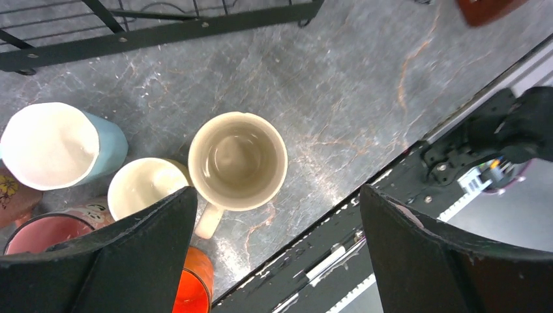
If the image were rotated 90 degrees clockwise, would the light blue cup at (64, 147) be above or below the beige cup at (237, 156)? above
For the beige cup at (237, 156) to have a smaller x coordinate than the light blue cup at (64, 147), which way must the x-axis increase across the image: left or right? left
